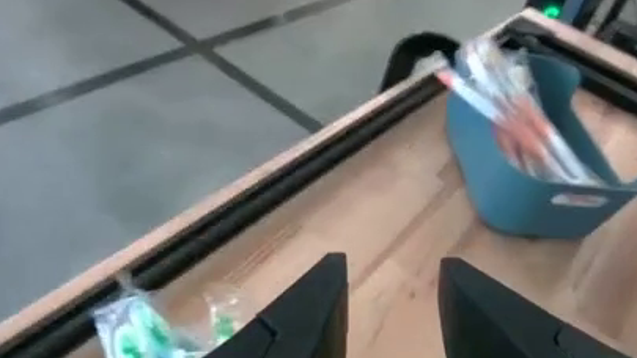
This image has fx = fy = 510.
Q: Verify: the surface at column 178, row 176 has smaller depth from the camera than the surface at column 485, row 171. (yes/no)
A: No.
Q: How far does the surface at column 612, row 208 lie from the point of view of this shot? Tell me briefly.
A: It's about 16.4 inches away.
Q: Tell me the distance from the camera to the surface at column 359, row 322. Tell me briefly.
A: 14.3 inches from the camera.
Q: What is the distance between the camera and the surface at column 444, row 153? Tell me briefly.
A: It's roughly 20.8 inches from the lens.
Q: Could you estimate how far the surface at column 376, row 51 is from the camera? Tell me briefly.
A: I'd estimate 99.5 inches.
